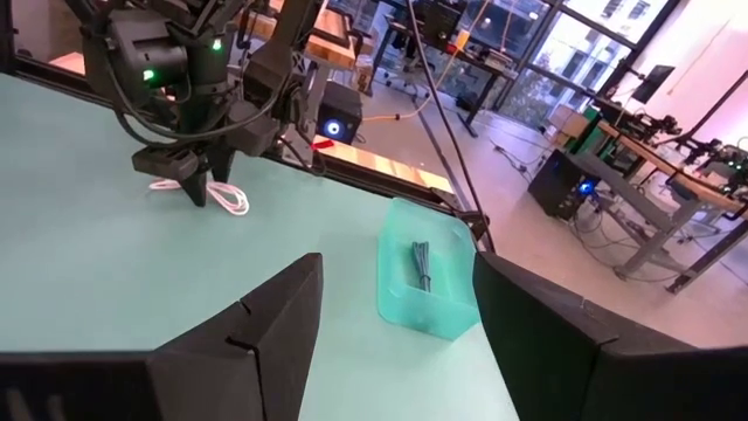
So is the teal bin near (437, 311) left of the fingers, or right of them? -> Right
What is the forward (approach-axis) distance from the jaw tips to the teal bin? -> 26.6 cm
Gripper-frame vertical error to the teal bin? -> 20.8 cm down
